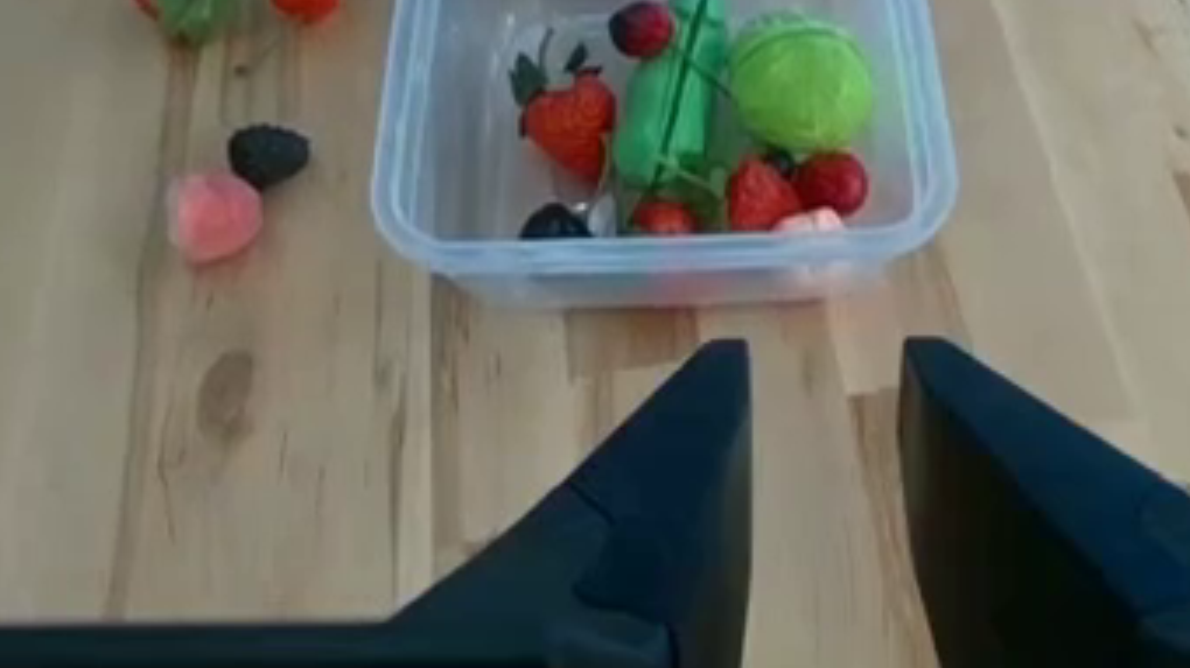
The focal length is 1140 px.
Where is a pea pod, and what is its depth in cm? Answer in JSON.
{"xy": [659, 148], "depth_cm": 37.6}
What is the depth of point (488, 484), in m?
0.35
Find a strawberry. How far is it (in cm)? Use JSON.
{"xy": [565, 120], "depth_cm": 38.8}
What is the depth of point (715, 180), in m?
0.38
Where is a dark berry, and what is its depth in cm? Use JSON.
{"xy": [271, 152], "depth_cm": 39.1}
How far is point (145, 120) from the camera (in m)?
0.42
